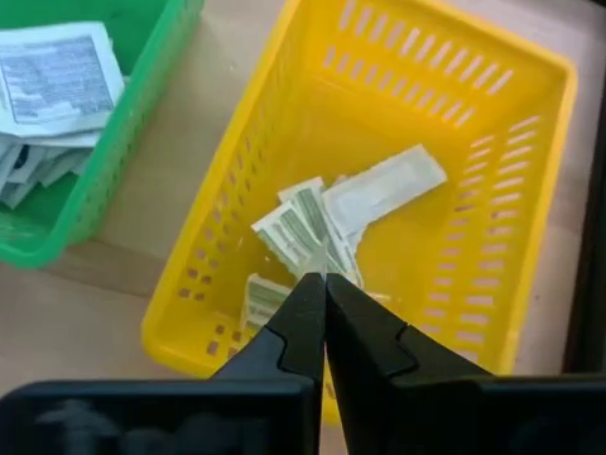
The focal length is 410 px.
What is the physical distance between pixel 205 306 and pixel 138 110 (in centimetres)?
7.9

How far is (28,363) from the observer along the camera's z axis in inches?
6.30

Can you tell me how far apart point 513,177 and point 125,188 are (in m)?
0.16

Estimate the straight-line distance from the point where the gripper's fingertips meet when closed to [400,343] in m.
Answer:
0.04

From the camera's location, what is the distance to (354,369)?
8.4 cm

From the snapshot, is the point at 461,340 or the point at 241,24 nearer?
the point at 461,340

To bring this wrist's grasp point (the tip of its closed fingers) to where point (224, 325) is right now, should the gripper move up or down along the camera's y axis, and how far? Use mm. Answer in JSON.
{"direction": "down", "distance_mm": 21}

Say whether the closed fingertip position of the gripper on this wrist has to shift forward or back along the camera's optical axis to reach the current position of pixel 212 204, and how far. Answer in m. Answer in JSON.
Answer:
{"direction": "forward", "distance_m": 0.020}

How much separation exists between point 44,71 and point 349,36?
0.405 feet

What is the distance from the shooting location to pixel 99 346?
0.17m

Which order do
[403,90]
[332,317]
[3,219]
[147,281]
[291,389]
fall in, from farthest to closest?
1. [403,90]
2. [147,281]
3. [3,219]
4. [332,317]
5. [291,389]

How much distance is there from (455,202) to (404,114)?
0.05 m

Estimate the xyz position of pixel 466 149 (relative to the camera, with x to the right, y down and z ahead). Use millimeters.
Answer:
(80, -38, 204)

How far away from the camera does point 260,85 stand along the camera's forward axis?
136 millimetres

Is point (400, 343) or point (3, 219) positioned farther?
point (3, 219)

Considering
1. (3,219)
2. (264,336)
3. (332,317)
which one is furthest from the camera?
(3,219)

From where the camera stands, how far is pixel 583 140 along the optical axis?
225 mm

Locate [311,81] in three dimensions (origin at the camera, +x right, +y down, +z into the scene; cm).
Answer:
(0.4, -7.0, 19.7)

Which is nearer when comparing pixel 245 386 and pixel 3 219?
pixel 245 386

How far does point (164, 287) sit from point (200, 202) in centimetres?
2.7

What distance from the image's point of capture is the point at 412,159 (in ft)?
0.65

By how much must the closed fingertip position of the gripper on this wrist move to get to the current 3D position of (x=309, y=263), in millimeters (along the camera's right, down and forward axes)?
(-5, -3, 64)

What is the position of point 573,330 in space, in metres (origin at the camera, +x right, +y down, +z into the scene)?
(0.132, 0.050, 0.203)

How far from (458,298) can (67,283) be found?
160 millimetres

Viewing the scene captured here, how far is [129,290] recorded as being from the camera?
17.1 cm

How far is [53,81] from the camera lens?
0.514ft

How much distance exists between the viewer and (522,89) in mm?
171
